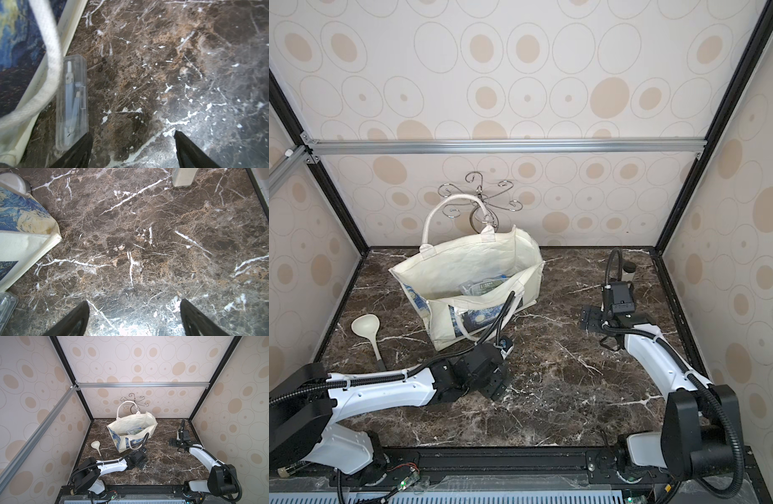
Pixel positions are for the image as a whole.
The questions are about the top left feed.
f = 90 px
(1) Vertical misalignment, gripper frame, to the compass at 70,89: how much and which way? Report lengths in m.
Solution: up 0.01 m
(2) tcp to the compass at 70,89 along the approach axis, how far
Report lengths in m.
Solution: 0.07 m
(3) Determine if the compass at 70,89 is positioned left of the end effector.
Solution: yes
